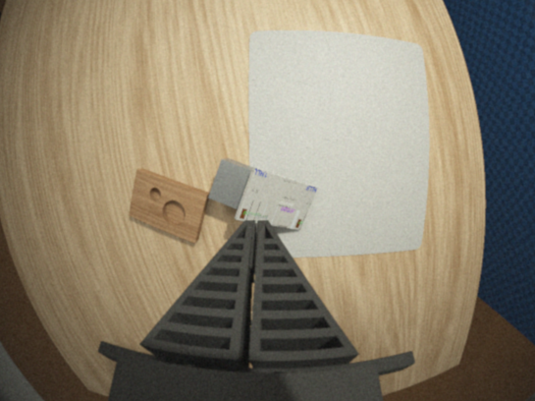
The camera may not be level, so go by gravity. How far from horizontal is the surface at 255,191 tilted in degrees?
34

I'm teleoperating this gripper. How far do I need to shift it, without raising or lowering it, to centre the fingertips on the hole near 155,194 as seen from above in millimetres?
136

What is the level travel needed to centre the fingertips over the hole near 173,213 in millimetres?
115

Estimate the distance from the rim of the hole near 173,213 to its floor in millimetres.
11

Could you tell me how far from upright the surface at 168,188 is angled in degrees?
89

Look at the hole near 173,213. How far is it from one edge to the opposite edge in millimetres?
31

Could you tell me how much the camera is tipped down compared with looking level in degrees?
78

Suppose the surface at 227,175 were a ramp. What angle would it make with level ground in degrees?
0

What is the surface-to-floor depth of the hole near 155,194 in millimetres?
12

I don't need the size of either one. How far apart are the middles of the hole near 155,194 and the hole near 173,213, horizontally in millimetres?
32

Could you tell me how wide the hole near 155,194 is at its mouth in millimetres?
16

